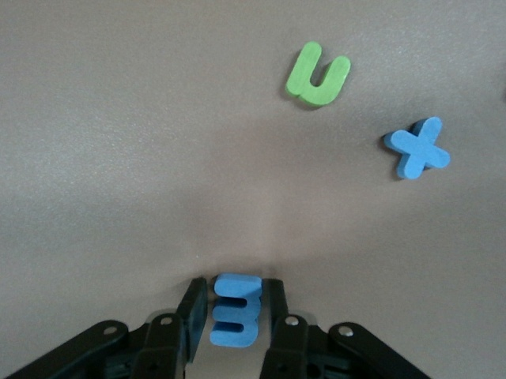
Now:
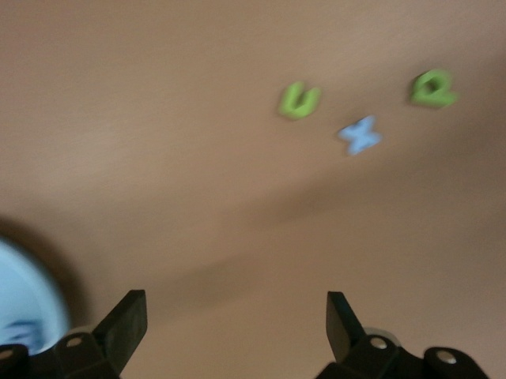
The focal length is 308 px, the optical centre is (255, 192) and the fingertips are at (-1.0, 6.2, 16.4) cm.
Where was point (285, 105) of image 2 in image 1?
[293, 79]
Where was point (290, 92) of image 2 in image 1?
[304, 58]
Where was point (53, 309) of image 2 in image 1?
out of view
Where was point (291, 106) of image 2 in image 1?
[304, 83]
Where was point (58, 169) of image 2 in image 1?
out of view
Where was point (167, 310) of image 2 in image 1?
out of view
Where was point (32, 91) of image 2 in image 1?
out of view
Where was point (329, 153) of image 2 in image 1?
[369, 171]
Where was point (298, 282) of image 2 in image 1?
out of view
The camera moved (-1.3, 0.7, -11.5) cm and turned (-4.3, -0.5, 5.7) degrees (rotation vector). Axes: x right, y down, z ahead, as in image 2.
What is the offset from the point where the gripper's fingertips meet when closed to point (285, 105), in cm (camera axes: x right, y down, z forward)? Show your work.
In image 1: (293, 79)
Lens distortion: small
Without the rotation = (293, 79) rotated by (4.3, 0.5, -5.7) degrees = (284, 48)
Disparity in y = 48 - 105 = -57 px
Pixels from centre = 48 - 192 = -144 px
Depth = (focal length × move down - pixels from centre × move ahead) / disparity = (308 × 0.7 - (-144) × (-11.5)) / (-57) = (215.6 - 1656) / (-57) = -1440.4 / (-57) = 25.3 cm
Right of the camera = (x - centre x) × depth / focal length = (285 - 255) × 25.3 / 308 = 2.5 cm
Down from the camera = (y - centre y) × depth / focal length = (105 - 192) × 25.3 / 308 = -7.1 cm
From the fingertips = (right, down, depth) - fingertips = (2.5, -7.1, 25.3) - (-1.0, 6.2, 16.4) = (3.5, -13.3, 8.9) cm
Would closing now pinch that exact spot? no
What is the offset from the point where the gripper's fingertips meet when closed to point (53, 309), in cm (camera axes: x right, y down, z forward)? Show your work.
In image 1: out of view, so can't triangulate
Depth ≈ 26.5 cm
Right of the camera ≈ -17.6 cm
Down from the camera ≈ 10.2 cm
From the fingertips = (right, down, depth) - fingertips = (-17.6, 10.2, 26.5) - (-1.0, 6.2, 16.4) = (-16.6, 4.0, 10.1) cm
Would closing now pinch that exact spot? no
